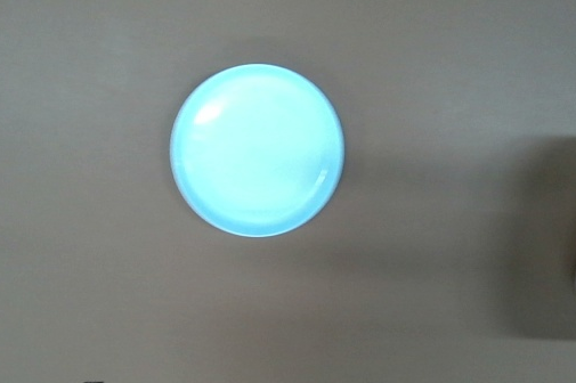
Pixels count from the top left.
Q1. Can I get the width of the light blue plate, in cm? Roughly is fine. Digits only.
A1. 19

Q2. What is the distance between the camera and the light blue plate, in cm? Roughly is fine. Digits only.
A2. 49

